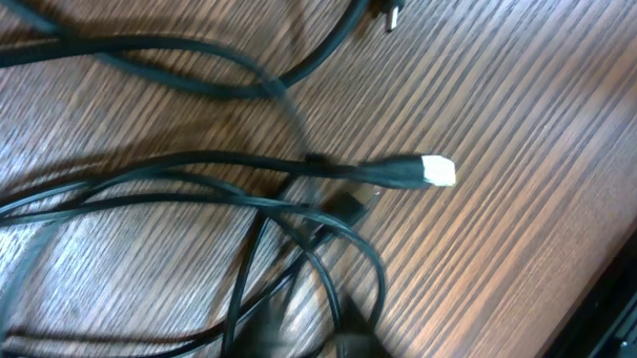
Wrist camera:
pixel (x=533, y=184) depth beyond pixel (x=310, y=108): 6 cm.
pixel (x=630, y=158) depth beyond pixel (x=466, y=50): 7 cm.
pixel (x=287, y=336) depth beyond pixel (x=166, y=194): 4 cm.
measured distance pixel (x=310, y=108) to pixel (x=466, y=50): 7 cm.
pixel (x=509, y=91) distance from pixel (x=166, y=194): 14 cm.
